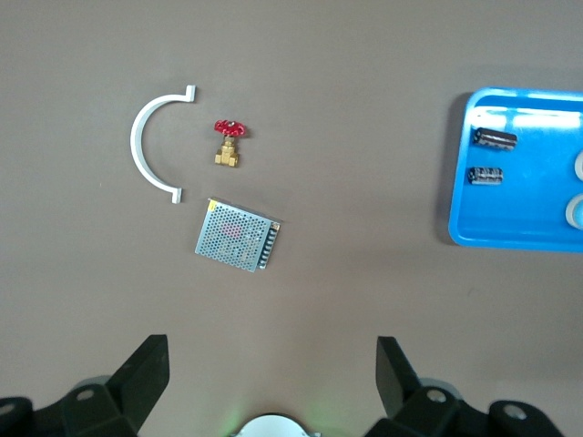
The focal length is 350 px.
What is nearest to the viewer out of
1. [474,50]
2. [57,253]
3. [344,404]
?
[474,50]

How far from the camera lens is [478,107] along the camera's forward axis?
0.60 metres

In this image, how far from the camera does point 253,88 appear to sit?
59.5cm

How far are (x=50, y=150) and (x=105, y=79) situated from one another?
0.528 ft

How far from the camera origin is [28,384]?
706mm

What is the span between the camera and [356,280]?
65.8cm

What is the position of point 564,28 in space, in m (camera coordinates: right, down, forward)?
(0.440, -0.316, 0.574)

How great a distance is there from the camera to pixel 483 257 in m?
0.65

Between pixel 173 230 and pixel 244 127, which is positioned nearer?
pixel 244 127

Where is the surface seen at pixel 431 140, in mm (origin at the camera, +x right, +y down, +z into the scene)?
(237, -142, 609)

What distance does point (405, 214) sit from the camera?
63.4 centimetres

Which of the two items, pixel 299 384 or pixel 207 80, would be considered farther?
pixel 299 384

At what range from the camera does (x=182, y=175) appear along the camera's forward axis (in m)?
0.62

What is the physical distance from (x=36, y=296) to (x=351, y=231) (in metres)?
0.61

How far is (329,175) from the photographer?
62.2 centimetres

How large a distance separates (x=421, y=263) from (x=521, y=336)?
25.2 cm

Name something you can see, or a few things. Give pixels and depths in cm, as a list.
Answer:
- tray [533, 204]: 62.5 cm

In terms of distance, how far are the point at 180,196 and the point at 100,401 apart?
55.8cm
